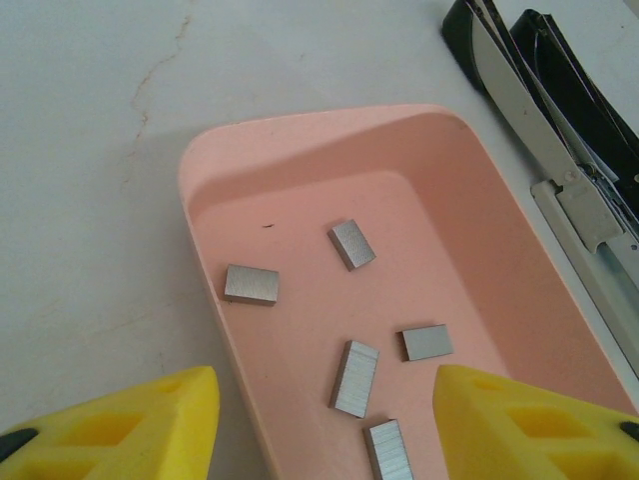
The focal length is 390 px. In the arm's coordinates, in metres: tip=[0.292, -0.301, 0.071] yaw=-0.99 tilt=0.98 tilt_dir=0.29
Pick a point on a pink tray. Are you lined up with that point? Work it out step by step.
Pink tray: at (462, 262)
Going straight down, the gripper lands at: (267, 403)
Gap right in the picture: about 0.091 m
Gap up in the picture: about 0.064 m
Picture right, in the arm's axes = (cos(yaw), sin(yaw)) = (cos(-0.99), sin(-0.99)) = (0.549, -0.836)
Picture up, in the arm's axes = (-sin(yaw), cos(yaw)) = (0.836, 0.549)
Move = gap right * picture right + gap up * picture up = 0.091 * (0.549, -0.836) + 0.064 * (0.836, 0.549) = (0.103, -0.041) m
Target = tip + move = (0.292, -0.301) + (0.103, -0.041) = (0.395, -0.342) m
Length of the move = sqrt(0.103^2 + (-0.041)^2) = 0.111 m
Lined up (within 0.02 m)? 0.111 >= 0.02, so no
